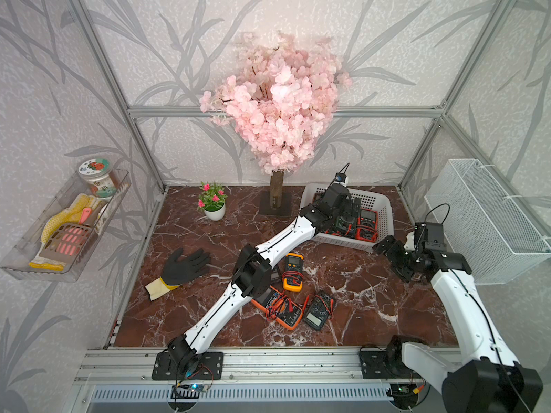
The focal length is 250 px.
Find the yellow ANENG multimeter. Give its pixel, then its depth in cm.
(293, 278), 88.8 cm
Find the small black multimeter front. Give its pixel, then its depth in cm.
(317, 308), 82.7 cm
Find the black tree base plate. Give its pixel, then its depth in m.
(284, 212), 1.132 m
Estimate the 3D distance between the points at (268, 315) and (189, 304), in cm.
28.0
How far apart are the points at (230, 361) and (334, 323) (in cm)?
35.1
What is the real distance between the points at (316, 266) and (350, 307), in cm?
18.1
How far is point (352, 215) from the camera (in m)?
0.860
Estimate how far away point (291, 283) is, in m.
0.875
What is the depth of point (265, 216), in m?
1.114
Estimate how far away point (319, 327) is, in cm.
80.2
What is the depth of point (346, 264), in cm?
97.2
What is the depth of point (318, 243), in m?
1.030
